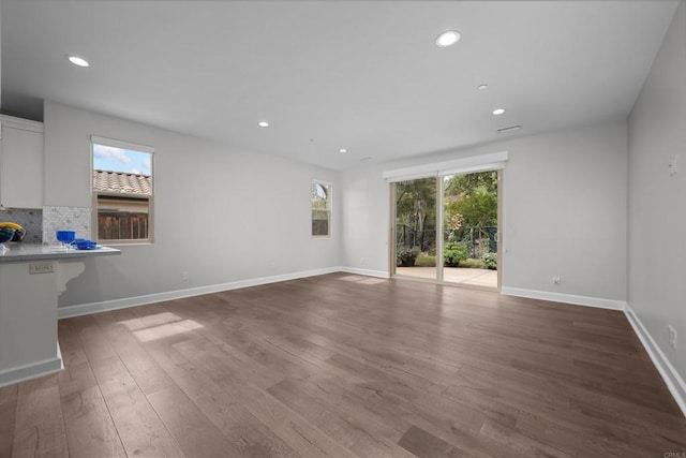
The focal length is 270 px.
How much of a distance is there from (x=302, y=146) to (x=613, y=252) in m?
5.27

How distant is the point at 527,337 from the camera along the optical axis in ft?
9.36

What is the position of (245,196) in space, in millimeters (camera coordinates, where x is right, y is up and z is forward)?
(-1934, 641, 5352)

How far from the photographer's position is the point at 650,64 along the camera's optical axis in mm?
2547

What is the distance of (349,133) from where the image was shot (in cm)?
448

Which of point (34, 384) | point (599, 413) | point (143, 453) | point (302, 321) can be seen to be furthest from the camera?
point (302, 321)

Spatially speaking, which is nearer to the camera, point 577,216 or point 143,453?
point 143,453

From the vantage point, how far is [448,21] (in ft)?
6.71

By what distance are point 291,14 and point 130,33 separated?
138 cm

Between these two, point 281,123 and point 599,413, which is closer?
point 599,413

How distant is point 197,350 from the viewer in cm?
251

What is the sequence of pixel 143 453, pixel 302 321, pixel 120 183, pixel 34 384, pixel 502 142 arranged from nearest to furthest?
pixel 143 453 < pixel 34 384 < pixel 302 321 < pixel 120 183 < pixel 502 142

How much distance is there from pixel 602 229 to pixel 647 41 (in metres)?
2.69

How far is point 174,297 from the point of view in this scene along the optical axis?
436 cm

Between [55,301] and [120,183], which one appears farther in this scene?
[120,183]

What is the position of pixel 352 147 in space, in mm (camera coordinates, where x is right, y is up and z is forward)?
(179, 1597, 5262)

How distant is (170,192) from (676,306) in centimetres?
587

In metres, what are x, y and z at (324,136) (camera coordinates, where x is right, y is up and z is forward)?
(-0.32, 1.60, 4.64)

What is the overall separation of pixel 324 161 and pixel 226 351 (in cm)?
479

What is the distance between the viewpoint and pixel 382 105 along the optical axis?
3457 millimetres

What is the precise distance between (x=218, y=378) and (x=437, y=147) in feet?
16.4

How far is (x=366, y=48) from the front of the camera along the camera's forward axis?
236 cm

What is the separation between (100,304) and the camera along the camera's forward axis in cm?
367
